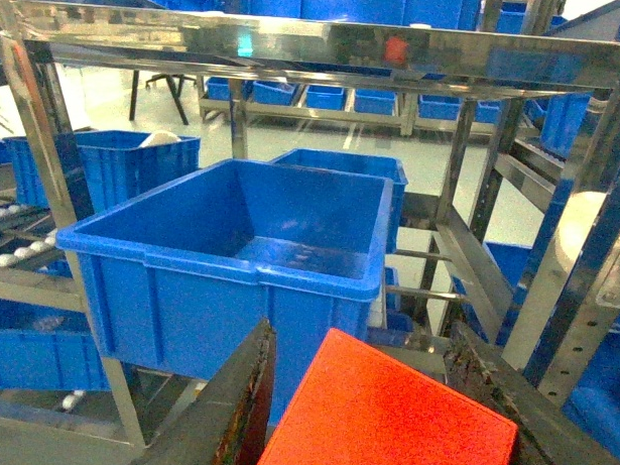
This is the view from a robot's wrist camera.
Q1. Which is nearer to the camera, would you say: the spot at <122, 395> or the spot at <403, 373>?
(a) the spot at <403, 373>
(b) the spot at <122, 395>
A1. a

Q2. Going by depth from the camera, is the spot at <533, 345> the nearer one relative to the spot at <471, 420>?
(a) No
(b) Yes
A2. a

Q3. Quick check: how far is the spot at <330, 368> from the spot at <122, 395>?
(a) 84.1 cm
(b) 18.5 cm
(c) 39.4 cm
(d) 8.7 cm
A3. a

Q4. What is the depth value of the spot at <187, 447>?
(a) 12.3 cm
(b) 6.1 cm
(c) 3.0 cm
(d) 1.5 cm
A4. b

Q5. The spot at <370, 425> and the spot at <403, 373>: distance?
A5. 1.2 cm

